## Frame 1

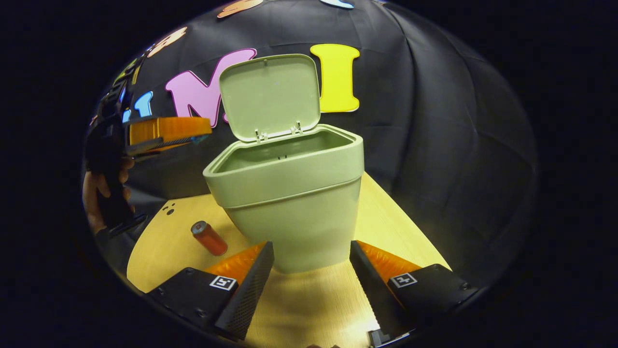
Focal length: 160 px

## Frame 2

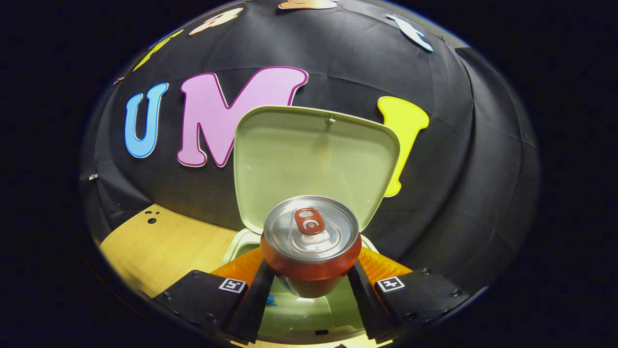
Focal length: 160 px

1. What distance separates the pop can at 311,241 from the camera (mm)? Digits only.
85
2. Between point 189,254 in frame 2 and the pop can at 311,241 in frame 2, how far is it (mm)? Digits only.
585
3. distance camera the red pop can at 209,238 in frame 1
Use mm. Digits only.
315
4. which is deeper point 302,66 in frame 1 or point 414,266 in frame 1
point 302,66 in frame 1
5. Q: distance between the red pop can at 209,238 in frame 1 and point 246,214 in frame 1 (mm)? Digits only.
270
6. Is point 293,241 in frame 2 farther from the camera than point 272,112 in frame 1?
No.
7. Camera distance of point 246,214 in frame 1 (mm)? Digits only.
167
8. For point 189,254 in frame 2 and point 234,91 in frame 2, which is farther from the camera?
point 189,254 in frame 2
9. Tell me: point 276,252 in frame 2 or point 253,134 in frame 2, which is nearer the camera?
point 276,252 in frame 2
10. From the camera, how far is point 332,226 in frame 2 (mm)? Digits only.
94
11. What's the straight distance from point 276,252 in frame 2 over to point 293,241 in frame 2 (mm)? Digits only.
14
